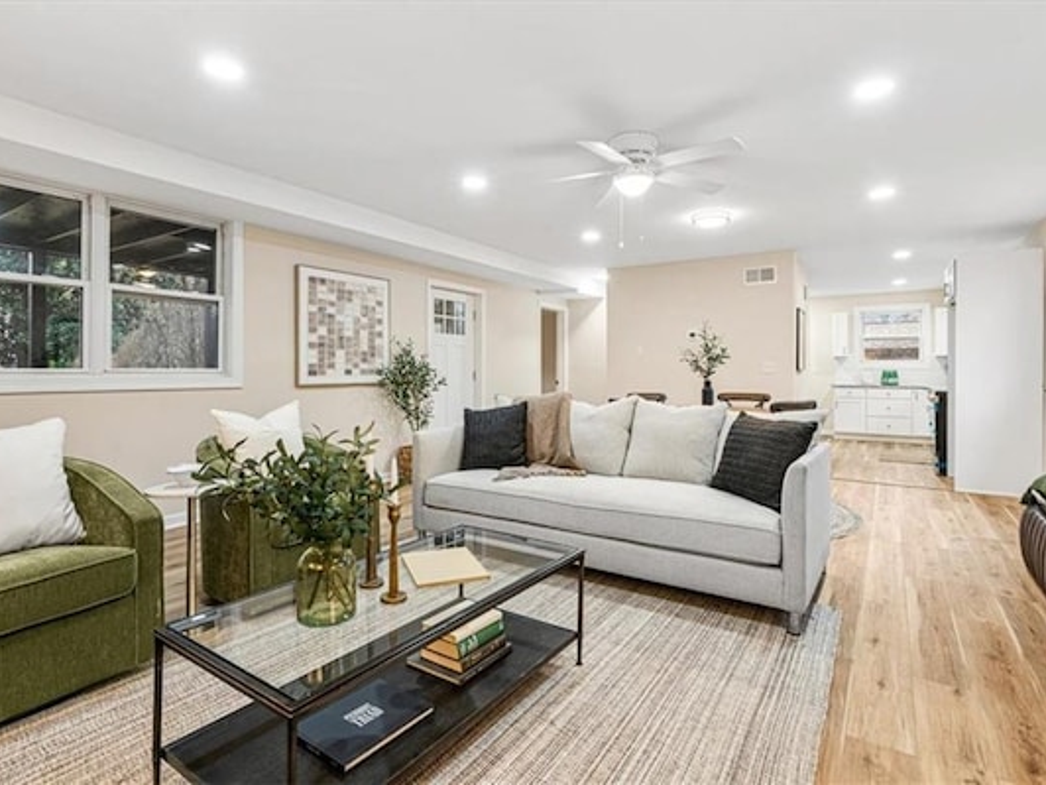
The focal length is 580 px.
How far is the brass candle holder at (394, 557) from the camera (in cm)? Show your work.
Edges: (394, 498), (394, 605)
True span ≈ 34.2 cm
Span in the image = 605 - 498 = 107 px
Depth = focal length × true span / span in the image = 580 × 34.2 / 107 = 185.4 cm
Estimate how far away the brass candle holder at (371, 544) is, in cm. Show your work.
Edges: (373, 504), (373, 589)
True span ≈ 28.6 cm
Span in the image = 589 - 504 = 85 px
Depth = focal length × true span / span in the image = 580 × 28.6 / 85 = 195.2 cm
